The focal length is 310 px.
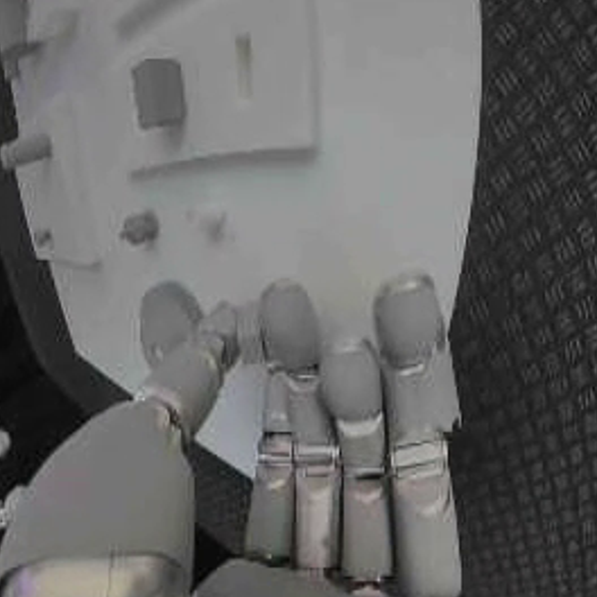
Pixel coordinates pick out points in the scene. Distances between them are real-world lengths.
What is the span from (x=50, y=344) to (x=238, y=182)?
19.88 inches

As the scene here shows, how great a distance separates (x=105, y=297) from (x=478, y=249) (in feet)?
0.825

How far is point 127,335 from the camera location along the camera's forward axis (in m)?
0.226

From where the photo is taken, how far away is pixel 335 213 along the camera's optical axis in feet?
0.370

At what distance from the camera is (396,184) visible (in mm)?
100

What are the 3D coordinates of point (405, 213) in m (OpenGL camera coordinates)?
(0.035, 0.023, -0.101)

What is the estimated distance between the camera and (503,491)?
0.356 ft

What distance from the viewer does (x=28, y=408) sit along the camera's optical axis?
89.1cm

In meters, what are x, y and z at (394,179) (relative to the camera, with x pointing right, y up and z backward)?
(0.031, 0.031, -0.099)

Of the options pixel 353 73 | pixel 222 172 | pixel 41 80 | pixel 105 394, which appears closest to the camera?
pixel 353 73

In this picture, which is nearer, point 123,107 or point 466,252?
point 466,252

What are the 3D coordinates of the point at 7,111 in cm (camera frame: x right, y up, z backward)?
(-31.0, 19.8, -23.7)

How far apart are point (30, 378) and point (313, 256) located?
136.3cm

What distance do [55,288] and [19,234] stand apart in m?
0.124

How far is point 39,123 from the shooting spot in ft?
0.575

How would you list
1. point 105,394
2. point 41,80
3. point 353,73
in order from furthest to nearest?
point 105,394 > point 41,80 > point 353,73

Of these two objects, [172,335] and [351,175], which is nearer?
[351,175]

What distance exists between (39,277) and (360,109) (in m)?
0.441

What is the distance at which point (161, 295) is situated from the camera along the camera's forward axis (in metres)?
0.163

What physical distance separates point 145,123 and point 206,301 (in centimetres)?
7.9

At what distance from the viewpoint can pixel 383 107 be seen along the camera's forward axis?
9.4cm

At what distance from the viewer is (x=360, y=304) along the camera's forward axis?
0.118 metres

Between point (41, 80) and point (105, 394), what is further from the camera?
point (105, 394)
